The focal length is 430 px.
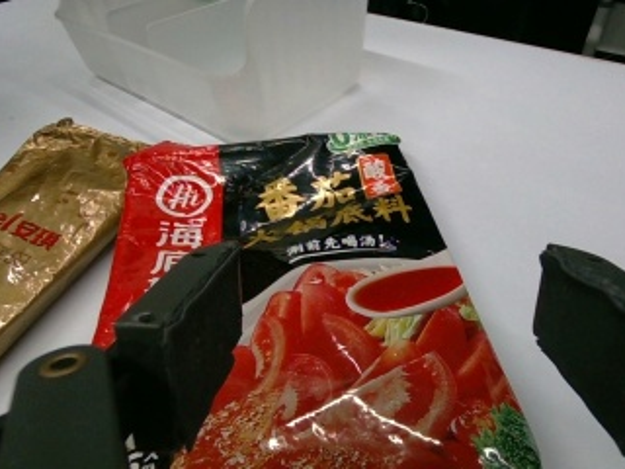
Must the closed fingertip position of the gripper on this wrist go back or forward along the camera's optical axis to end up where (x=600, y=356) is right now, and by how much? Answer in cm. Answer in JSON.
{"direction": "back", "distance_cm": 4.0}

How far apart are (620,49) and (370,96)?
148.7 cm

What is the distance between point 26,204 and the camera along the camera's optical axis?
0.707 ft

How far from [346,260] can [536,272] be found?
0.316 ft

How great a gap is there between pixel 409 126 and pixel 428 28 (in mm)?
195

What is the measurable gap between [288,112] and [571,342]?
242mm

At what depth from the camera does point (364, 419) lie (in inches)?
4.57

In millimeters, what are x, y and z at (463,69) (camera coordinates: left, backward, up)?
(-129, -351, 141)

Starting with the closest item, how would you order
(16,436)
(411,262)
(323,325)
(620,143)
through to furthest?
(16,436), (323,325), (411,262), (620,143)

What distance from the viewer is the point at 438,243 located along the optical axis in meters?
0.18

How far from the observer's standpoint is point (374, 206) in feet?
0.63

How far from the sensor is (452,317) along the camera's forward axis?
145mm

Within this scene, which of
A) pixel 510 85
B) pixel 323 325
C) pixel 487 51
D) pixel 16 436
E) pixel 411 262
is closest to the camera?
pixel 16 436

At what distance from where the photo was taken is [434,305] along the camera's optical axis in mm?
149

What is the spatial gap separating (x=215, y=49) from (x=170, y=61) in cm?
6.3

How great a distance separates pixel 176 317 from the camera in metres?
0.06

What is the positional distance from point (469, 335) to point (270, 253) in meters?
0.08

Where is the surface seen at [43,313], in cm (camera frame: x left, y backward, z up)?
(12.2, -20.4, -3.6)

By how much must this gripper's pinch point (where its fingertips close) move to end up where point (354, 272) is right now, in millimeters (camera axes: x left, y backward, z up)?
(2, -52, -8)

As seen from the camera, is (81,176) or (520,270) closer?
(520,270)

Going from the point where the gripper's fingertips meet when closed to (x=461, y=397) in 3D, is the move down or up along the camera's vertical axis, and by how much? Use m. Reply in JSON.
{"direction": "down", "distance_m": 0.041}

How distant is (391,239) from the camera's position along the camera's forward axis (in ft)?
0.58

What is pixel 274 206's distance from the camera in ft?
0.68

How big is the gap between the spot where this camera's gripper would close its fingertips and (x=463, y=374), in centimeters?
4.9

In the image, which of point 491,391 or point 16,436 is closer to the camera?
point 16,436

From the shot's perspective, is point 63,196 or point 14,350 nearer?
point 14,350

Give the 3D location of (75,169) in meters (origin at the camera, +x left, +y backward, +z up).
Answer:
(0.127, -0.238, 0.035)
